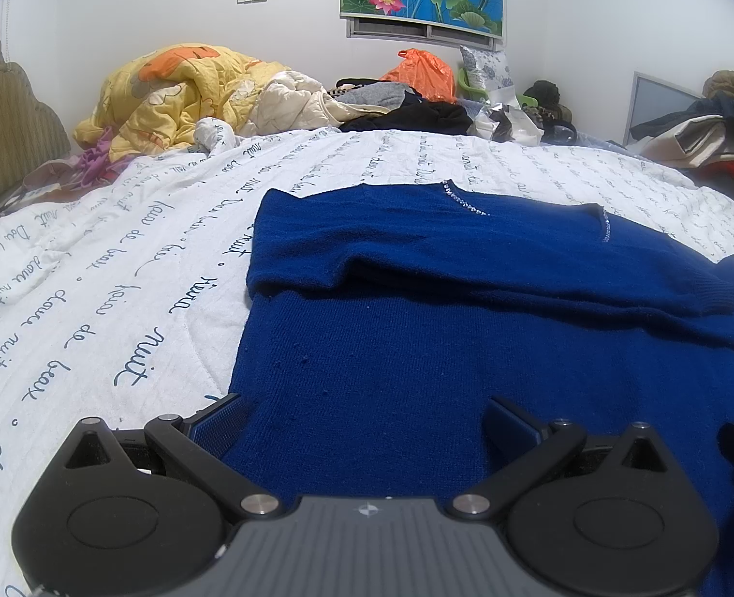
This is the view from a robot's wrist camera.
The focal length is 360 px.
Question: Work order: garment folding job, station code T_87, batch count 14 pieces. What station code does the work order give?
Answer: T_87

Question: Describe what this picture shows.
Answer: A gripper is held over a folded blue knit garment on a bed with a white, script-printed cover, with heaps of bedding, clothes and bags behind it.

Question: Quick sanity check: the fuzzy blue knit sweater at (419, 329) more than 15 centimetres out from the camera? Yes or no?
Answer: yes

Question: Let me check the distance from the spot at (475, 351) to the spot at (601, 127). Report lengths in centimetres.
Answer: 273.0

Question: how about the script-printed quilt at (129, 280), is it farther than 10 centimetres from the camera
Yes or no?
Answer: yes

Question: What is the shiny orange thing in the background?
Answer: A plastic bag

Question: I need the actual distance from the script-printed quilt at (129, 280) to the fuzzy blue knit sweater at (419, 329), not the on-screen one. Report lengths in centimetres.
Answer: 22.3

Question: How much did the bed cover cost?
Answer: The photo can't show its price.

